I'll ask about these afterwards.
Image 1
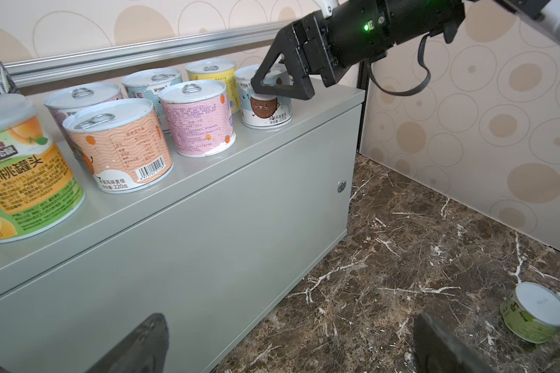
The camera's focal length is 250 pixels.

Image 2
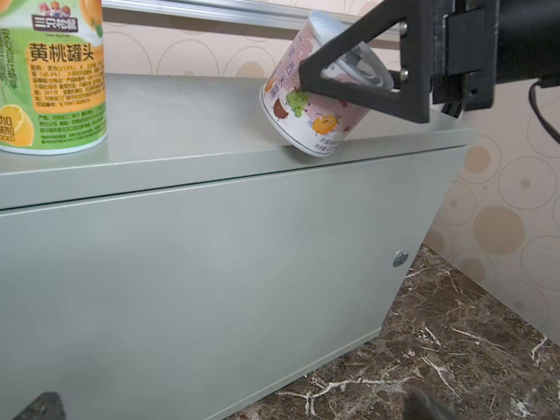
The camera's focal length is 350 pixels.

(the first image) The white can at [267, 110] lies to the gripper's left.
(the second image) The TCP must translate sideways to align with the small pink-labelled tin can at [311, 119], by 57 millimeters to the right.
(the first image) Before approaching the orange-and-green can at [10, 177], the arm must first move 200 millimeters to the left and 11 millimeters up.
